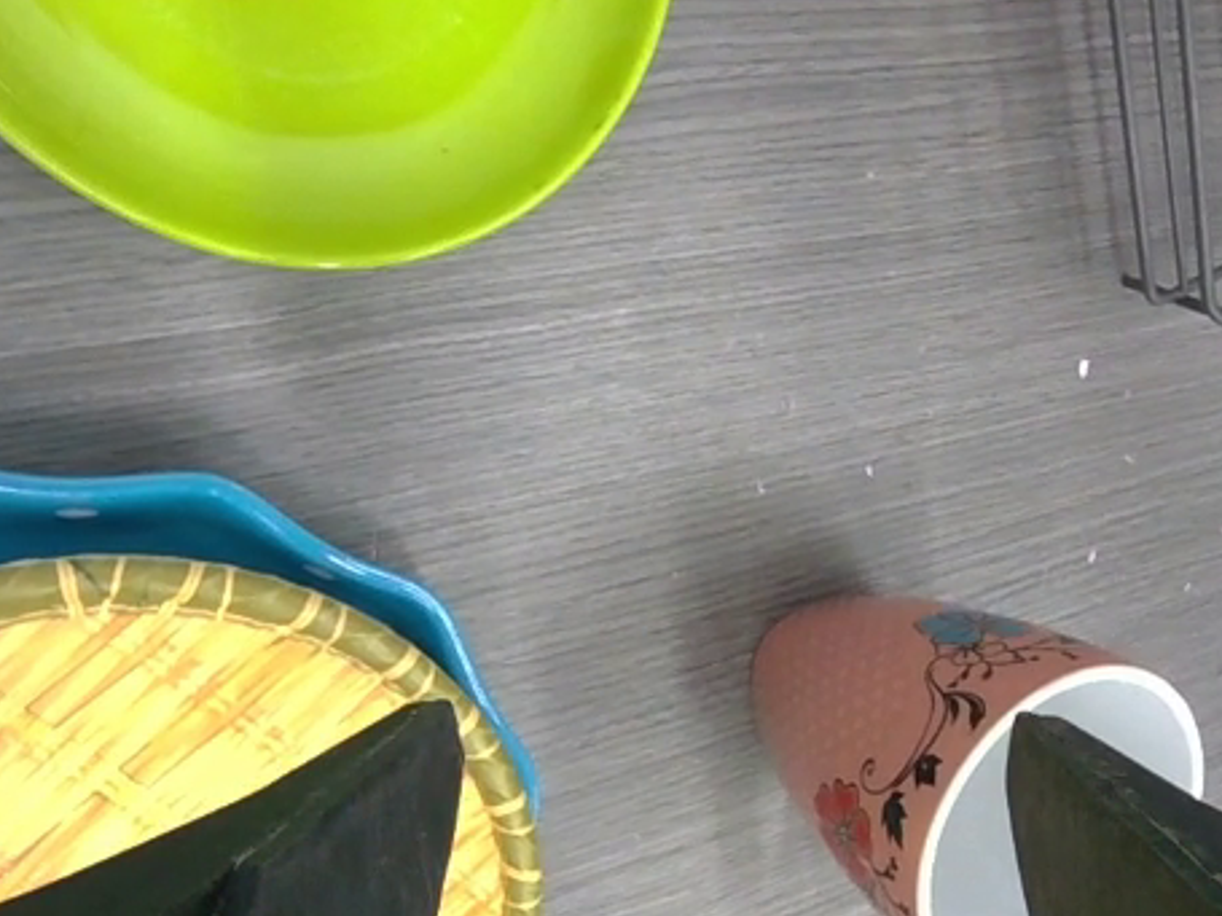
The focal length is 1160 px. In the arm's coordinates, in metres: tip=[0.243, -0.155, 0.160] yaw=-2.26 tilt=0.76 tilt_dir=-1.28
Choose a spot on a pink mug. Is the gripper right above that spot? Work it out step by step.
Pink mug: at (895, 683)
Spot straight below the gripper: (441, 523)
Offset right in the image ~ 0.083 m
Offset up in the image ~ -0.031 m
Image right, in the arm's axes = (cos(yaw), sin(yaw)) = (cos(-2.26), sin(-2.26)) = (-0.636, -0.772)
Image up, in the arm's axes = (-sin(yaw), cos(yaw)) = (0.772, -0.636)
Move = offset right * image right + offset up * image up = 0.083 * (-0.636, -0.772) + (-0.031) * (0.772, -0.636) = (-0.077, -0.044) m
Goal = tip + move = (0.243, -0.155) + (-0.077, -0.044) = (0.166, -0.199) m
Length of the move = sqrt((-0.077)**2 + (-0.044)**2) = 0.089 m
Lined up (within 0.02 m)? 0.089 >= 0.02, so no
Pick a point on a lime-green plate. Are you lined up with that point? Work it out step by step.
Lime-green plate: at (318, 100)
Spot straight below the gripper: (441, 523)
Offset right in the image ~ -0.022 m
Offset up in the image ~ 0.091 m
Image right, in the arm's axes = (cos(yaw), sin(yaw)) = (cos(-2.26), sin(-2.26)) = (-0.636, -0.772)
Image up, in the arm's axes = (-sin(yaw), cos(yaw)) = (0.772, -0.636)
Move = offset right * image right + offset up * image up = -0.022 * (-0.636, -0.772) + 0.091 * (0.772, -0.636) = (0.084, -0.041) m
Goal = tip + move = (0.243, -0.155) + (0.084, -0.041) = (0.327, -0.196) m
Length of the move = sqrt(0.084**2 + (-0.041)**2) = 0.093 m
Lined up (within 0.02 m)? 0.093 >= 0.02, so no
